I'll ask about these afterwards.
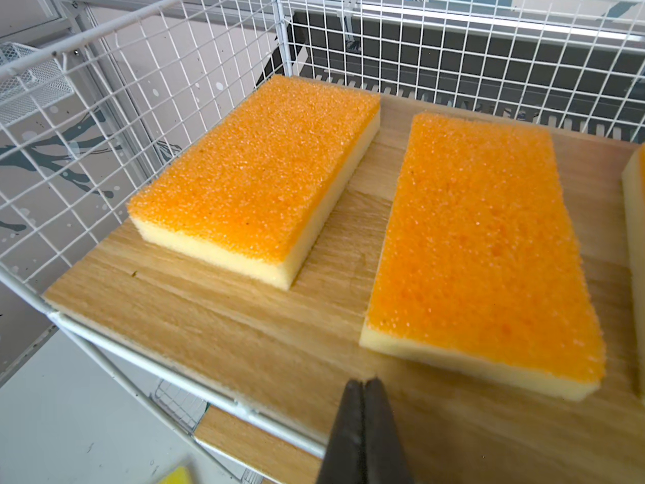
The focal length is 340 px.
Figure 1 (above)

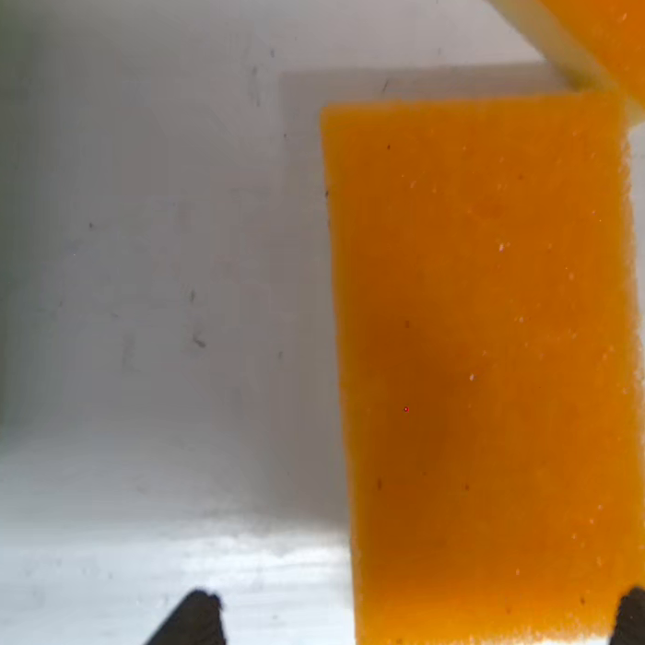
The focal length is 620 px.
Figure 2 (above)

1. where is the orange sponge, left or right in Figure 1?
right
